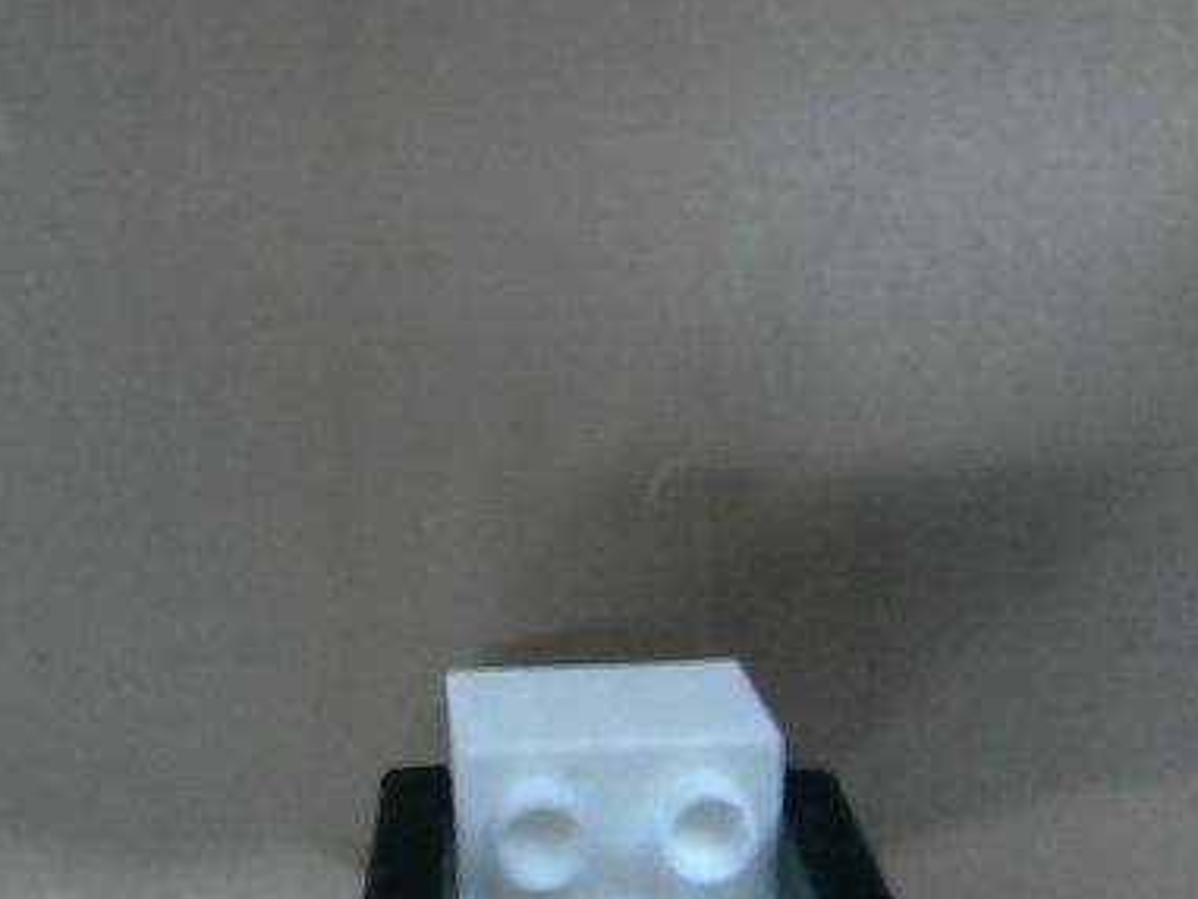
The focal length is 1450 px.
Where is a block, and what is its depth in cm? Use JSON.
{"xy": [617, 790], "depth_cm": 14.5}
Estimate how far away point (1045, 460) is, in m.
0.172
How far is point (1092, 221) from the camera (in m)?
0.168
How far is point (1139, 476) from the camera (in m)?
0.173
